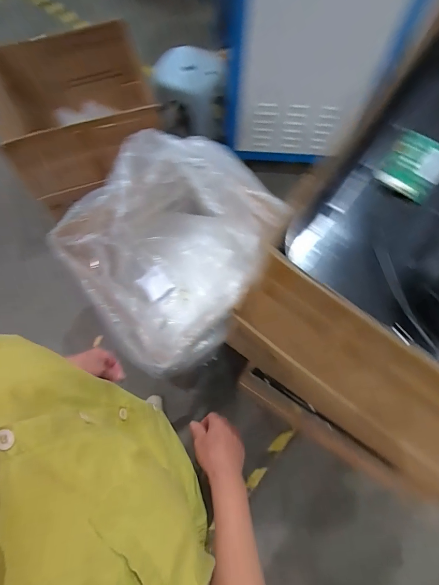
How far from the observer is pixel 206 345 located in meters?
0.80

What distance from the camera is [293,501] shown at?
1121mm

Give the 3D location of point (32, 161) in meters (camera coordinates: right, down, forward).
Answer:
(-0.713, -0.500, 1.180)

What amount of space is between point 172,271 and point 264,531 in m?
0.98

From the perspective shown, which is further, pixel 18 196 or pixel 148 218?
pixel 18 196

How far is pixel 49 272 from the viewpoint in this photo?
1.52 m

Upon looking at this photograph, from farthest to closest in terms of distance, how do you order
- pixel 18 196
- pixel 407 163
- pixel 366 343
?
pixel 18 196 > pixel 407 163 > pixel 366 343

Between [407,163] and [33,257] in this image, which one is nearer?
[407,163]

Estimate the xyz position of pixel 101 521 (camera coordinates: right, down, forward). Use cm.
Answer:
(-7.4, 14.4, 19.6)

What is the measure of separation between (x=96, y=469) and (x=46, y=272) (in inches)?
59.63

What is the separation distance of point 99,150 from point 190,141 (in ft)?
1.42

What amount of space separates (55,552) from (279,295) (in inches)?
10.25

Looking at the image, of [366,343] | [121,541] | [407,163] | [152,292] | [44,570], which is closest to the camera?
[44,570]

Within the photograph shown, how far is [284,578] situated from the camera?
100.3cm

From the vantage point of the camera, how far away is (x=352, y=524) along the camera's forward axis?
1.26 m

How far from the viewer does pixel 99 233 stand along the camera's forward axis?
0.92m

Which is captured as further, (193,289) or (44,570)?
(193,289)

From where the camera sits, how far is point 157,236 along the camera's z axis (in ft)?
3.86

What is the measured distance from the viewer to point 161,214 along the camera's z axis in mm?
1145

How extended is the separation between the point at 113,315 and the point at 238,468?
51.2 cm

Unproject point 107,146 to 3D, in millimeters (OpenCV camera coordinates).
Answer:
(-419, -545, 1159)

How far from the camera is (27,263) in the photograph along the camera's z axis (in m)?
1.47

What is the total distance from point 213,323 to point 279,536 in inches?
33.35
